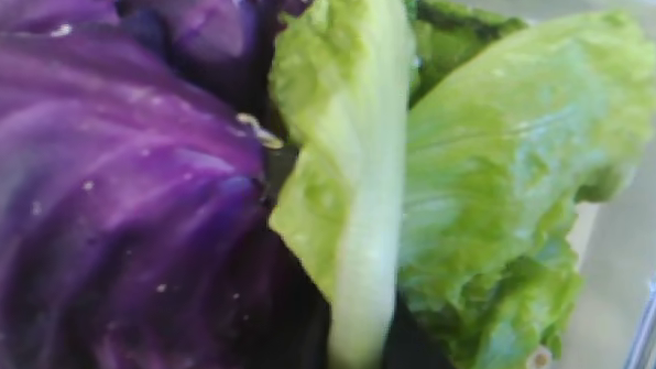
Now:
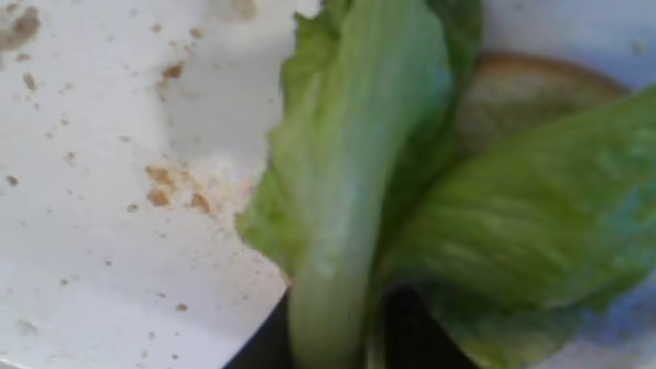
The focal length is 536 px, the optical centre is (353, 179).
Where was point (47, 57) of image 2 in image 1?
out of view
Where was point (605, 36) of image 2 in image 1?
out of view
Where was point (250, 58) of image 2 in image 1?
out of view
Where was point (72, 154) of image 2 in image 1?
out of view
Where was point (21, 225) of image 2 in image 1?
out of view
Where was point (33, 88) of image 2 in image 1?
out of view
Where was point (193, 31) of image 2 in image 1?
out of view
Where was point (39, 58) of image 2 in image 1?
out of view
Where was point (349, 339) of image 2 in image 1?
on the gripper
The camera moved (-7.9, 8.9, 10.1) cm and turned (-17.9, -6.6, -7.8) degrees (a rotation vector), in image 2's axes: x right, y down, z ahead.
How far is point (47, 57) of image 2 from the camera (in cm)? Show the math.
In image 1: out of view, so can't triangulate
Estimated depth: about 12.2 cm
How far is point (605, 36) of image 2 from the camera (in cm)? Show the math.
In image 1: out of view, so can't triangulate
Estimated depth: about 10.0 cm
